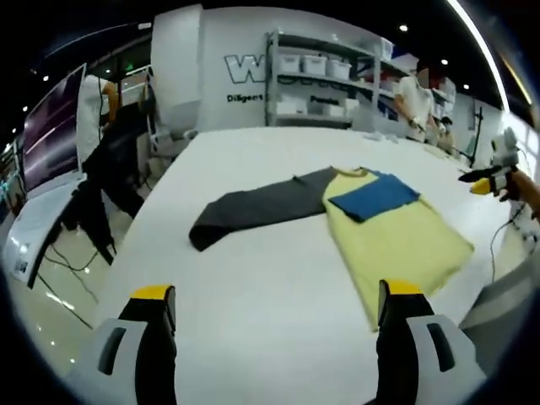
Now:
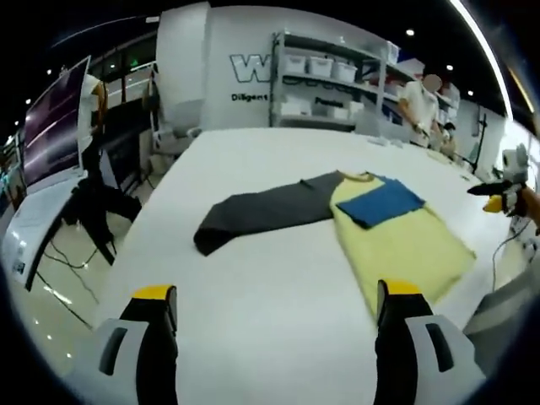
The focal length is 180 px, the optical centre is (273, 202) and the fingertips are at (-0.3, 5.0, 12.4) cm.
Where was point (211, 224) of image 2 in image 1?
[206, 221]
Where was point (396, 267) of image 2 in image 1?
[390, 259]
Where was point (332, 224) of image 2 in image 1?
[325, 218]
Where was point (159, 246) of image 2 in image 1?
[157, 244]
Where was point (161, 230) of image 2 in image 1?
[158, 229]
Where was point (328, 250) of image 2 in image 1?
[321, 243]
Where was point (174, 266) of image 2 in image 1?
[171, 263]
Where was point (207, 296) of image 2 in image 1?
[202, 291]
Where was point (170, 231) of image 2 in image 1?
[167, 229]
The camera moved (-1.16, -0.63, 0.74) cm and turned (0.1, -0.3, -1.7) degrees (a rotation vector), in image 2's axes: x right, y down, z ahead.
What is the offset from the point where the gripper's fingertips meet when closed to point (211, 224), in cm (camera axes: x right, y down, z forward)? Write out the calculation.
Match in image 1: (206, 221)
Lens distortion: small
Corrected for the turn = (206, 221) rotated by (-0.1, 0.3, 1.7) degrees = (207, 219)
Parallax in y = 219 - 224 = -5 px, too small to triangulate
Depth: about 28.8 cm
Right of the camera: about -10.5 cm
Down from the camera: about 3.8 cm
From the fingertips = (right, down, depth) - fingertips = (-10.5, 3.8, 28.8) - (-0.3, 5.0, 12.4) = (-10.2, -1.2, 16.4) cm
Between the fingers? no
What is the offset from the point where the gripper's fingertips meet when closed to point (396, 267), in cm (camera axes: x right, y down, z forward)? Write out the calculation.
Match in image 1: (390, 259)
Lens distortion: too large to triangulate
Depth: about 22.9 cm
Right of the camera: about 20.2 cm
Down from the camera: about 10.6 cm
From the fingertips = (right, down, depth) - fingertips = (20.2, 10.6, 22.9) - (-0.3, 5.0, 12.4) = (20.5, 5.6, 10.5) cm
Between the fingers? no
